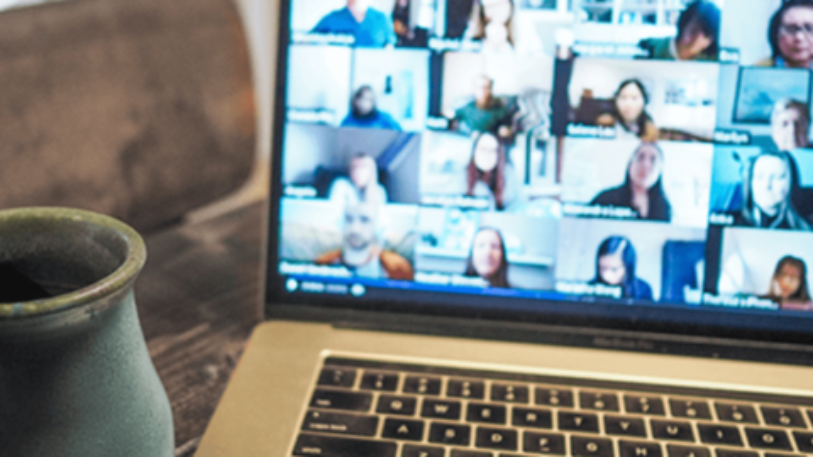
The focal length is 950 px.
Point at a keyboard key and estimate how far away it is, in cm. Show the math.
Position in the image: (341, 423)
Edges: (305, 420), (376, 427)
Size in pixels = sqrt((376 - 305)^2 + (427 - 420)^2) = 71 px
Real size ≈ 2.8 cm
Depth = focal length * real size / size in pixels = 950 * 2.8 / 71 = 37.5 cm
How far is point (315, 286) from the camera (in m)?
0.431
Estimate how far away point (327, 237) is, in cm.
42.8
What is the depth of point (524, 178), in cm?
41.5
